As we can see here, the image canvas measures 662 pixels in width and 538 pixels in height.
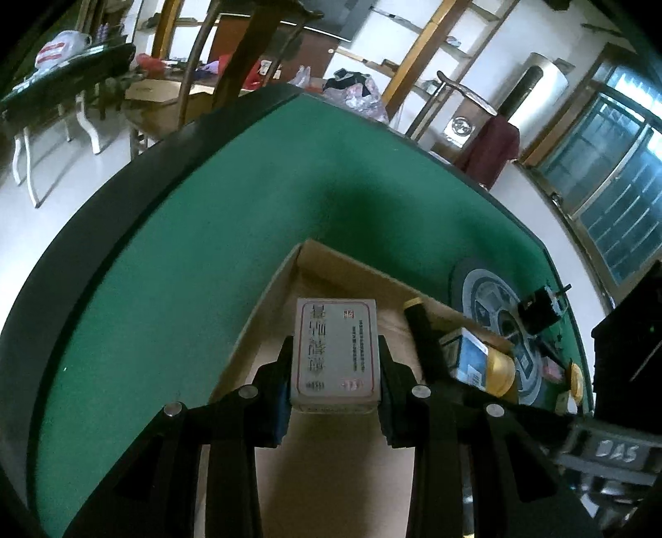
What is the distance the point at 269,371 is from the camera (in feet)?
0.277

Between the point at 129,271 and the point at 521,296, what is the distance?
0.456 m

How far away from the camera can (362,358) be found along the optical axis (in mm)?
90

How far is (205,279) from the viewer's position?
0.448 ft

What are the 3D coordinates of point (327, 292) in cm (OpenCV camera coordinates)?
(-0.3, 0.7, 15.4)

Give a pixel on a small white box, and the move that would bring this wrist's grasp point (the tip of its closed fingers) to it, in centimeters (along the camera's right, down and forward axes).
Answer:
[335, 352], offset (0.2, -0.9, -4.0)

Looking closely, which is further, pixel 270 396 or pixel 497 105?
pixel 497 105

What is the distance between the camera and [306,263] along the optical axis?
0.481 feet

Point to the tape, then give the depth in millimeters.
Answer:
(501,368), 143 millimeters

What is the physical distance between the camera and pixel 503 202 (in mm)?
1492

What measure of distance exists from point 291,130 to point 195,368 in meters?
0.293

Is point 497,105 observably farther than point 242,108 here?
Yes

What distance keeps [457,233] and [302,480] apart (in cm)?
32.3

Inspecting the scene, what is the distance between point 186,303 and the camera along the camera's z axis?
124 mm

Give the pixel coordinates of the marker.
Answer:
[422,331]

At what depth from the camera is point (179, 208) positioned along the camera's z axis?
154 millimetres

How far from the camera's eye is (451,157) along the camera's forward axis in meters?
1.001

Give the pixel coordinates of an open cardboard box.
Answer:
[265,315]

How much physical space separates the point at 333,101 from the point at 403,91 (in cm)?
150.3

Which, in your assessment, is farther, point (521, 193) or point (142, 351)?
point (521, 193)

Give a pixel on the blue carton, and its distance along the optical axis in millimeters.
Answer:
(468, 356), 137 millimeters

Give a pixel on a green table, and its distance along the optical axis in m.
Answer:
(186,265), 0.135 m

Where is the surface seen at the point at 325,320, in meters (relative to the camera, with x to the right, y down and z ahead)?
(-0.002, 0.015, 0.099)
